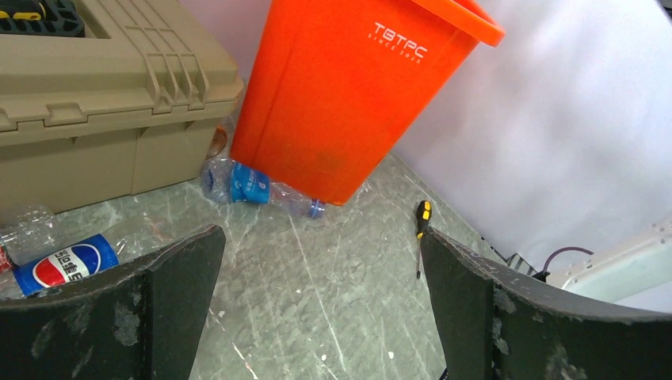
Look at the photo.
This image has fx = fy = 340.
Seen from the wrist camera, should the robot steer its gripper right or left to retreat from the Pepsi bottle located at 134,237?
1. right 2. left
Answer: 1
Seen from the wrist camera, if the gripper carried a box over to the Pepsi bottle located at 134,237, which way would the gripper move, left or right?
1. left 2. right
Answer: 1
